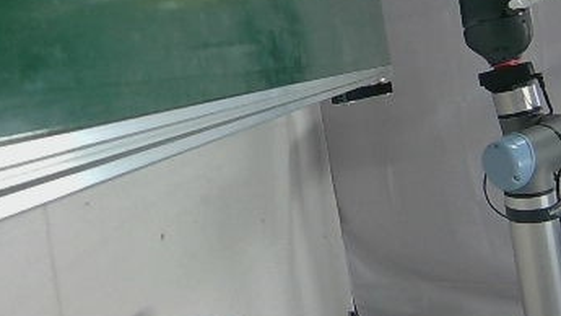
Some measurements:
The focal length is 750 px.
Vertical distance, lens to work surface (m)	0.110
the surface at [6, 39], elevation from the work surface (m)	0.000
